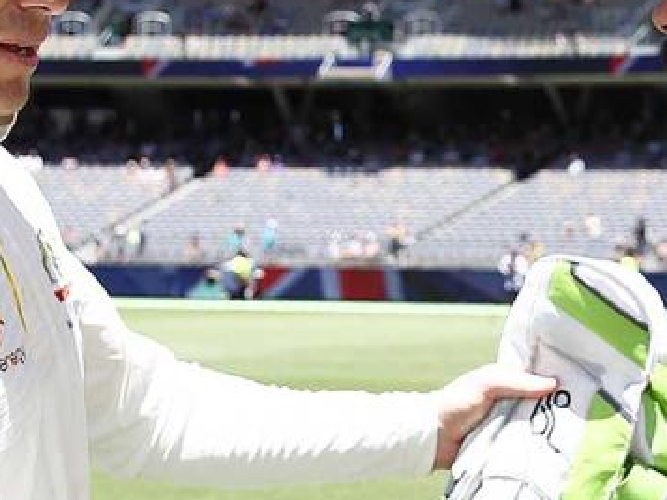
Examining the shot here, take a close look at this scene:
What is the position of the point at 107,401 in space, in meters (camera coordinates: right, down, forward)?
(-0.50, 0.34, 3.94)

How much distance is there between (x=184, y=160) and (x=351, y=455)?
1953 inches

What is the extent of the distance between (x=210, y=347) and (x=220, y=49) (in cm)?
2880

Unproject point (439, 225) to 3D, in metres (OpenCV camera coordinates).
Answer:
(2.72, -0.63, 45.23)

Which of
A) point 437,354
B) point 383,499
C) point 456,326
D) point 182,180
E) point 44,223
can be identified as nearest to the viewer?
point 44,223

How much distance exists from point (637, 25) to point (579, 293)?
152 ft

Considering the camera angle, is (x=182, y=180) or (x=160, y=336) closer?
(x=160, y=336)

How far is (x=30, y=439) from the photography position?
319 cm

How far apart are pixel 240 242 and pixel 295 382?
24.2 metres

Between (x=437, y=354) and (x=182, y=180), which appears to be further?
(x=182, y=180)

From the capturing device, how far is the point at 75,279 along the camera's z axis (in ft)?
12.4

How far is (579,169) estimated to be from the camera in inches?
1875

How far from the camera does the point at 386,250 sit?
43.4 m

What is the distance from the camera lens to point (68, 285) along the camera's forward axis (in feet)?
11.8

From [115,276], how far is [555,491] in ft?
129

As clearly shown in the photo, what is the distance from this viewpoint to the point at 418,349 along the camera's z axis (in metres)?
24.4

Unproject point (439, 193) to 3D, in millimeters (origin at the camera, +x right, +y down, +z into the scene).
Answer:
(2860, -1518, 47562)

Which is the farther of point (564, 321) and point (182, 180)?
point (182, 180)

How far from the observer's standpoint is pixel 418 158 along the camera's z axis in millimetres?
50931

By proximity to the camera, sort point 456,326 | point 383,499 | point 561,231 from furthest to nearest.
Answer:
point 561,231 > point 456,326 > point 383,499

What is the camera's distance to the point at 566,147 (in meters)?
50.2

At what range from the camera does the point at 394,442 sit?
159 inches

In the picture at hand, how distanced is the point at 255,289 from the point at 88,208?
30.7 ft
